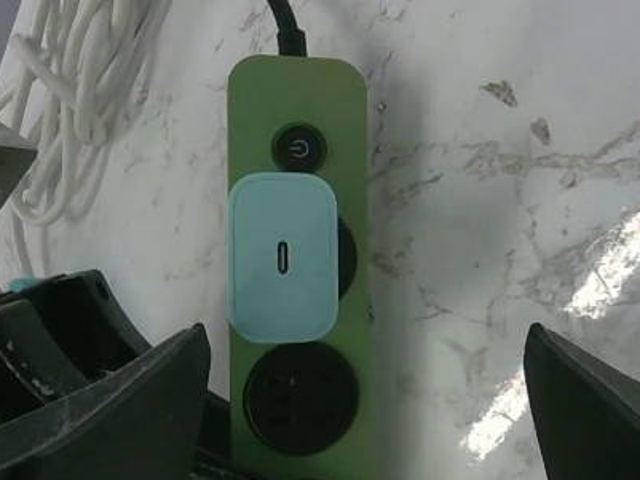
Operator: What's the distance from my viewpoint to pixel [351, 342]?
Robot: It's 20 cm away.
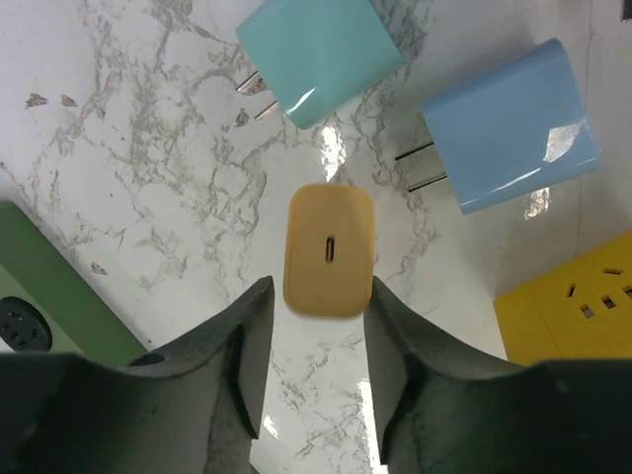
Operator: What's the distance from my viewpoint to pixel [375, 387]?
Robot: It's 11 cm away.
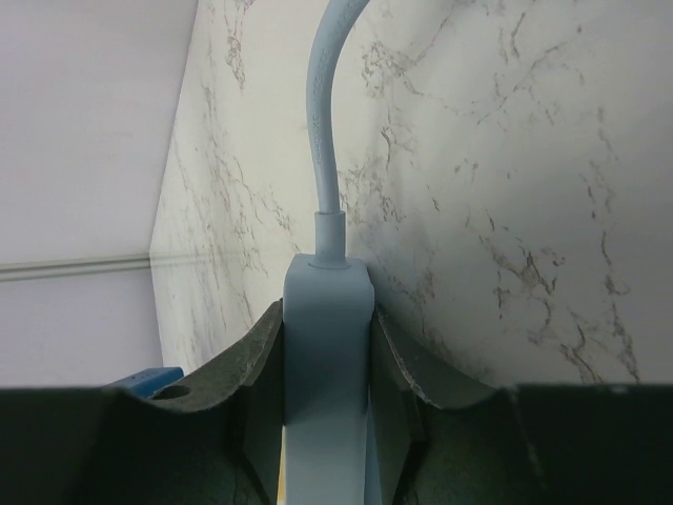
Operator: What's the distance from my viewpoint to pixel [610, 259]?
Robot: It's 8 cm away.
